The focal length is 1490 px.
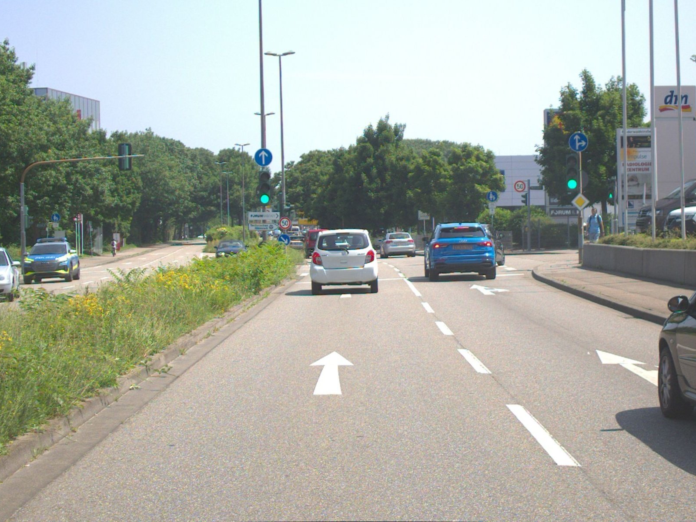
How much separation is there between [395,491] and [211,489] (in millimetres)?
1099

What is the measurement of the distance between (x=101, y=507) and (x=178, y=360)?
881 cm

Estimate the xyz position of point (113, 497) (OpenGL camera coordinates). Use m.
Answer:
(-1.34, -1.35, -8.55)

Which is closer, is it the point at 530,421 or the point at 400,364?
the point at 530,421

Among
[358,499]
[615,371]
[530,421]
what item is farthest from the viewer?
[615,371]

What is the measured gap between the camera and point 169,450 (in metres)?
10.3

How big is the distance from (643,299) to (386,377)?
46.6 feet

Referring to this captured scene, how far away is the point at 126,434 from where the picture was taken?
1108 cm

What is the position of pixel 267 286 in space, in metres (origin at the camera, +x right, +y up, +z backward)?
(-1.79, -0.55, -33.12)

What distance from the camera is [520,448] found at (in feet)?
34.3

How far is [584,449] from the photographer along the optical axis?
10492 mm

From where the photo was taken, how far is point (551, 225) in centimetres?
7949

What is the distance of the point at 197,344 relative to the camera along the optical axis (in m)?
18.7

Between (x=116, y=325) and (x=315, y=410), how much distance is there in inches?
171

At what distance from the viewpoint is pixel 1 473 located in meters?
8.74

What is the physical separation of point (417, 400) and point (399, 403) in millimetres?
315

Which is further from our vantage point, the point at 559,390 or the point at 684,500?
the point at 559,390

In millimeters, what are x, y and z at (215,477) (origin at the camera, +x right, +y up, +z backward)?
(-828, -1341, -9290)

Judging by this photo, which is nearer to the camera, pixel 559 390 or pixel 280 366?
pixel 559 390

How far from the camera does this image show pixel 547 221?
79636mm

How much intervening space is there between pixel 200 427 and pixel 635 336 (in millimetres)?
10736

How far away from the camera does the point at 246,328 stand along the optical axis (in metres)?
23.6

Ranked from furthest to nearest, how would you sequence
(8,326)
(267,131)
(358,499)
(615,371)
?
(267,131)
(615,371)
(8,326)
(358,499)
